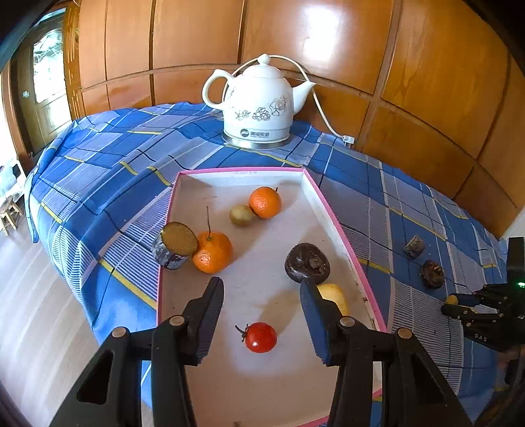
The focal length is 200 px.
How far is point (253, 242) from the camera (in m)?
0.23
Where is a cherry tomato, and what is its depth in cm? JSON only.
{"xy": [259, 337], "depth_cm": 13.7}
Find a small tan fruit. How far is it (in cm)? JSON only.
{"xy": [241, 215], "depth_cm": 22.5}
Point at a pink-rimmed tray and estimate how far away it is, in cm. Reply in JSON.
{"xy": [283, 387], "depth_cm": 12.9}
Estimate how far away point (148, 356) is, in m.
0.06
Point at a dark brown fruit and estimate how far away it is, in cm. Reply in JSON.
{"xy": [305, 261], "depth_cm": 18.7}
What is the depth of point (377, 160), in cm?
45.0
